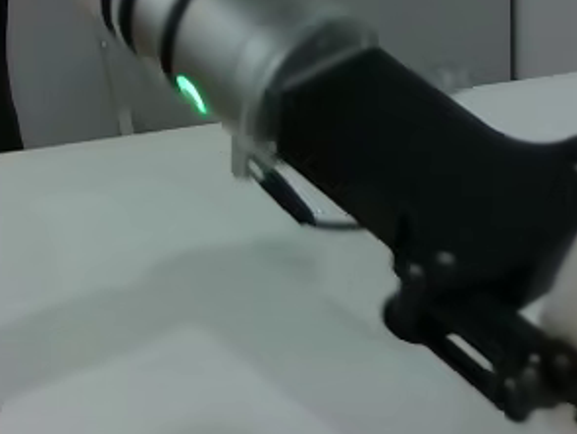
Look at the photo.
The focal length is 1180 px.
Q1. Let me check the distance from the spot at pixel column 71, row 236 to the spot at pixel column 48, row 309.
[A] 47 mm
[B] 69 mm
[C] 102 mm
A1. [B] 69 mm

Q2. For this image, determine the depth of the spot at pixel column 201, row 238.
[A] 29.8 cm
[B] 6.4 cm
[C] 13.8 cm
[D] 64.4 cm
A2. [D] 64.4 cm

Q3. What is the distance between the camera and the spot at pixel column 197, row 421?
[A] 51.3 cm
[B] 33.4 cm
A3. [A] 51.3 cm

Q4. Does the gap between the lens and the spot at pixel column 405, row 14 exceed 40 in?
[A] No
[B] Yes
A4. [B] Yes

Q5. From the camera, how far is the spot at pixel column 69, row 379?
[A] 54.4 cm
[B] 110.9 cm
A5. [A] 54.4 cm

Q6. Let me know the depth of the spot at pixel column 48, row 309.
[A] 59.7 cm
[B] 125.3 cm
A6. [A] 59.7 cm

